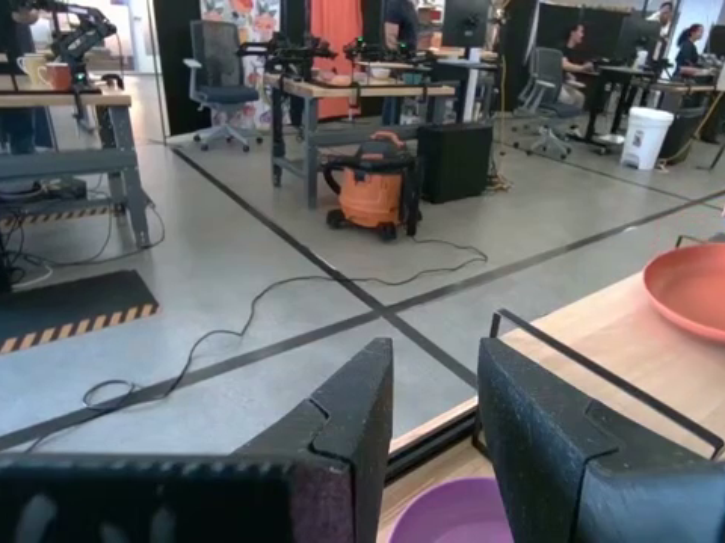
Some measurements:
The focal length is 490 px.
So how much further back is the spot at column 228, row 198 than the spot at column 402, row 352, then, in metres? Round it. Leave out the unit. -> 1.7
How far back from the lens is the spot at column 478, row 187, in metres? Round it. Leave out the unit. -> 4.2
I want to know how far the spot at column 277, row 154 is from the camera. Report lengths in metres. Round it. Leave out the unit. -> 4.1
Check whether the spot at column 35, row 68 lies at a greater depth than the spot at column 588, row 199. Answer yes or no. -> no
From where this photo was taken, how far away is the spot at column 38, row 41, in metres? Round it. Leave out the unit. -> 2.6
